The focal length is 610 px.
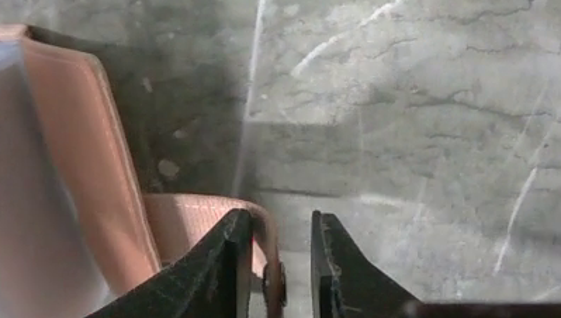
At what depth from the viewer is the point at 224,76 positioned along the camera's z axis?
17.1cm

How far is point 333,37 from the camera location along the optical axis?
0.482 feet

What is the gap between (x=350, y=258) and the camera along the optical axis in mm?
108

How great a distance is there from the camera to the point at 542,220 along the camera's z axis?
13.8 cm

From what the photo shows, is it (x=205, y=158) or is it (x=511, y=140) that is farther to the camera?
(x=205, y=158)

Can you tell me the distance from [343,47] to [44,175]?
10.5cm

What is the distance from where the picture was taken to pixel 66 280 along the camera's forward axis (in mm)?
197

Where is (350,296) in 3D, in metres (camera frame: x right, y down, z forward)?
(0.010, 0.020, 0.090)

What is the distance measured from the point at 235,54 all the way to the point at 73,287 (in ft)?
0.309

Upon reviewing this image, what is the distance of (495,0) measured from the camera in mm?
123

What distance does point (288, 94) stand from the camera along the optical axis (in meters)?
0.162

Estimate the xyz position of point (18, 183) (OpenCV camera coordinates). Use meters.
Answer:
(-0.078, 0.007, 0.186)

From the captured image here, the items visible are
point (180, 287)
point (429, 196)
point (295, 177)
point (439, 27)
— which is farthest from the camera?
point (295, 177)

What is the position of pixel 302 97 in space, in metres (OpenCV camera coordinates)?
(0.006, -0.016, 0.160)

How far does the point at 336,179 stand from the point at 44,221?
93 millimetres

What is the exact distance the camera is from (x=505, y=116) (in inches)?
5.20

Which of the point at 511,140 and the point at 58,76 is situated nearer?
the point at 511,140

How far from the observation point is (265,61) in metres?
0.161

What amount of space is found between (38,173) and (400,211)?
111mm

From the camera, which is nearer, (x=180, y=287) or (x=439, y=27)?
(x=180, y=287)

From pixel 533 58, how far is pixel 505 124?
16 mm

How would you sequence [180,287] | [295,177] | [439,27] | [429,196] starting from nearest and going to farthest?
[180,287] < [439,27] < [429,196] < [295,177]

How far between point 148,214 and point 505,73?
0.117m
